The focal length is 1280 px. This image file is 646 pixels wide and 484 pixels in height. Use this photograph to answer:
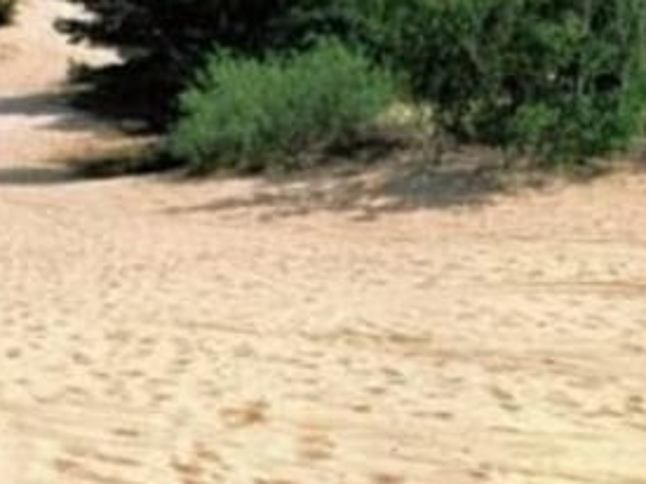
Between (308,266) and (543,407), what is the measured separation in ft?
16.4

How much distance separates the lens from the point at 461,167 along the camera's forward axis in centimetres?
1686

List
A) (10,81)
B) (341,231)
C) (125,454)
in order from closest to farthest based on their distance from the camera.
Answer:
1. (125,454)
2. (341,231)
3. (10,81)

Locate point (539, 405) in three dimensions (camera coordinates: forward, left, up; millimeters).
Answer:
(7225, -1151, -877)

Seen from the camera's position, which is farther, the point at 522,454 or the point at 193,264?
the point at 193,264

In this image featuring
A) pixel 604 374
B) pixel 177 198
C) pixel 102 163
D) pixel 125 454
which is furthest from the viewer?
pixel 102 163

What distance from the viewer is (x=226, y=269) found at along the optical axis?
466 inches

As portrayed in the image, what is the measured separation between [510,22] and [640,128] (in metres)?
2.11

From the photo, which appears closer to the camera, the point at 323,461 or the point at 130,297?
the point at 323,461

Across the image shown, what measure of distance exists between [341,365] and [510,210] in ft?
23.5

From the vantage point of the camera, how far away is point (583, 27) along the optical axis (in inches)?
667

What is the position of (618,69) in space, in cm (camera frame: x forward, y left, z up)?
(1717, -378, 225)

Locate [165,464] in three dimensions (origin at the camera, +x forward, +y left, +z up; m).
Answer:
(5.91, 0.73, -1.02)

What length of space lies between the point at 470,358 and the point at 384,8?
10.2 meters

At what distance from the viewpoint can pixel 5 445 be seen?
20.3 ft

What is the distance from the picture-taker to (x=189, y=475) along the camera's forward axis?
576 cm

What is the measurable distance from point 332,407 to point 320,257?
18.0 feet

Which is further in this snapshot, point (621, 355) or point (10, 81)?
point (10, 81)

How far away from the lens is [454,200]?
15497mm

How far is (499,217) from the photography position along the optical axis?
14590 millimetres

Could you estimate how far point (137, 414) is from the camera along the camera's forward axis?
6794 mm

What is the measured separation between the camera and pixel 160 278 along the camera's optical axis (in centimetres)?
1140

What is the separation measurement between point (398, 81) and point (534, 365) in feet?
33.7
